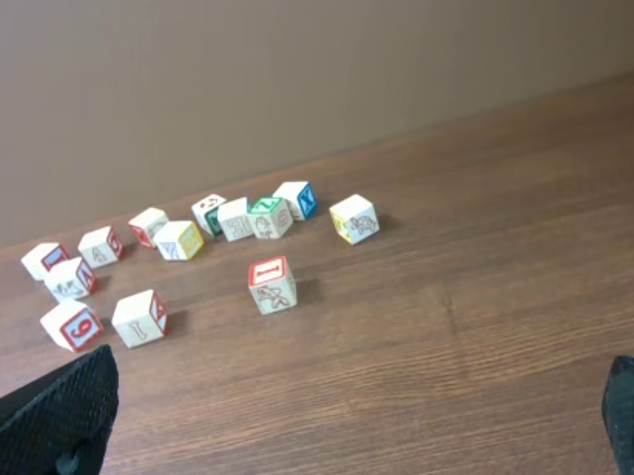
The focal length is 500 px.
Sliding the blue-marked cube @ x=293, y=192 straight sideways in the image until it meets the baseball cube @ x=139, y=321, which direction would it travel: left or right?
left

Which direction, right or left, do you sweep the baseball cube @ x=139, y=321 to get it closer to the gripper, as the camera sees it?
right

